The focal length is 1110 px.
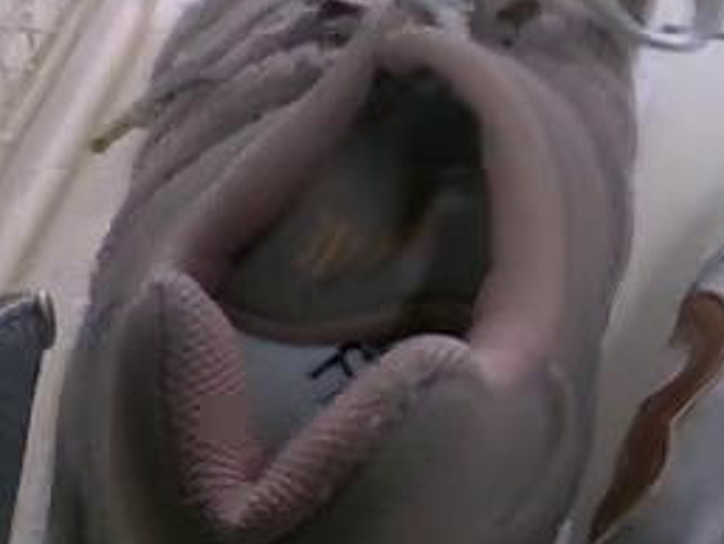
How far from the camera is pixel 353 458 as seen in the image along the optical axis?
9.4 cm

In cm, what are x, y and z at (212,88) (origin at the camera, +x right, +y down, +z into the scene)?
(-2.1, -2.5, 15.1)

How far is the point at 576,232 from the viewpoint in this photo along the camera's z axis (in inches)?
4.86

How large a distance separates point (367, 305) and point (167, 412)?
1.43 inches

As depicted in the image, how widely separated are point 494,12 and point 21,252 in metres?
0.11

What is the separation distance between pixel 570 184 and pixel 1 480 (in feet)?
0.23

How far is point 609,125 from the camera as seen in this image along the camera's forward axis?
0.481 feet

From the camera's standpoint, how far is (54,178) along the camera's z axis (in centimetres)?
22.4

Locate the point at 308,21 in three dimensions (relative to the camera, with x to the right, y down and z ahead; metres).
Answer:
(-0.007, -0.033, 0.147)

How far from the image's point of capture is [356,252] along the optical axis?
133 millimetres

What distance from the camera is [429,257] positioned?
0.13 metres

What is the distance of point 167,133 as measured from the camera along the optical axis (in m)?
0.15

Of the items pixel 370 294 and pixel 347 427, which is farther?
pixel 370 294

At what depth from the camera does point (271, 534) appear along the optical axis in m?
0.09

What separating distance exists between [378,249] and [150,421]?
1.60 inches

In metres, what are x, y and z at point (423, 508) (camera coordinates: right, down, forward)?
(0.005, 0.020, 0.094)

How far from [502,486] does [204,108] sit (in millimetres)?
73

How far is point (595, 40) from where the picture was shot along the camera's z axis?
6.14 inches
